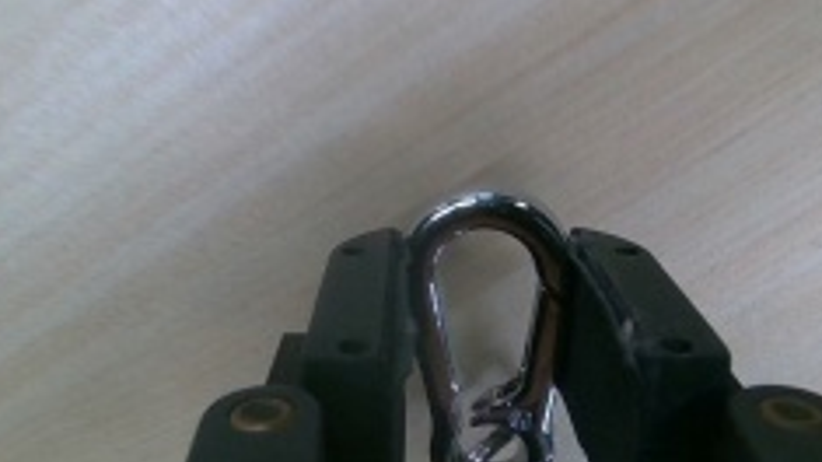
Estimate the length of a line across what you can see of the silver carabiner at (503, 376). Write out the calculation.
Physical span ≈ 1.6 cm
Edges: (424, 376), (554, 376)
Span in pixels = 554 - 424 = 130 px
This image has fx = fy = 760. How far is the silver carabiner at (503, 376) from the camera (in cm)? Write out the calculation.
Distance from the camera = focal length · physical span / span in pixels = 760 · 1.6 / 130 = 9.4 cm
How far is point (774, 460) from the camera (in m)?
0.064
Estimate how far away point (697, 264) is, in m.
0.128
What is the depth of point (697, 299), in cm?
12.9
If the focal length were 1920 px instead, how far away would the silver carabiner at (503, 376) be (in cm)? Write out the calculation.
Distance from the camera = focal length · physical span / span in pixels = 1920 · 1.6 / 130 = 23.6 cm
